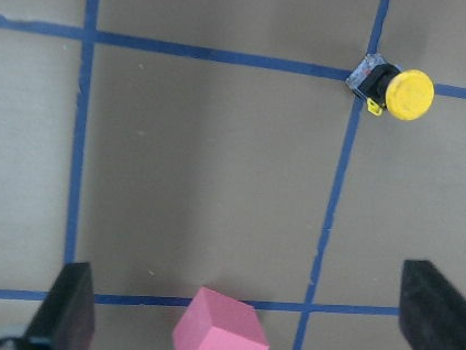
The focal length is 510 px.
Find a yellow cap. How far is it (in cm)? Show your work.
Location: (411, 88)
Edges: (409, 70), (409, 119)
Apparent span = 119 - 70 = 49 px
Actual span ~ 3.7 cm
Depth = focal length * actual span / apparent span = 510 * 3.7 / 49 = 38.5 cm
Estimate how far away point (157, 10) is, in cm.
40.7
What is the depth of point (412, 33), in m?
0.449
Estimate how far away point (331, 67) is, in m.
0.447
